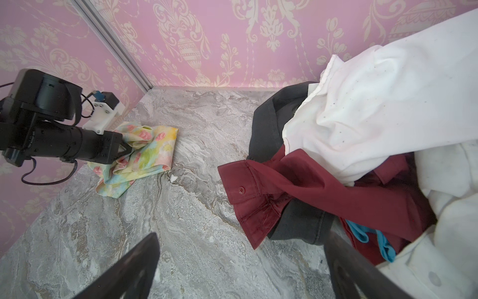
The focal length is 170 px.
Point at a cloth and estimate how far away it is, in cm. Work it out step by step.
Position in the image: (151, 141)
Edge pixels: (96, 173), (177, 129)
Size in the image = √((177 - 96)² + (173 - 129)²) = 92 px
True size ≈ 24.7 cm
Distance = focal length · true size / size in the image = 170 · 24.7 / 92 = 45.6 cm
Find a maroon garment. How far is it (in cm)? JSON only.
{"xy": [392, 209], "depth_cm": 17.8}
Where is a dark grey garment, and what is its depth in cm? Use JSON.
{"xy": [304, 222], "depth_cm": 21.2}
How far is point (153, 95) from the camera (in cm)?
68.9
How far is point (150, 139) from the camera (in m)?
0.479
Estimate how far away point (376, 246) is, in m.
0.198
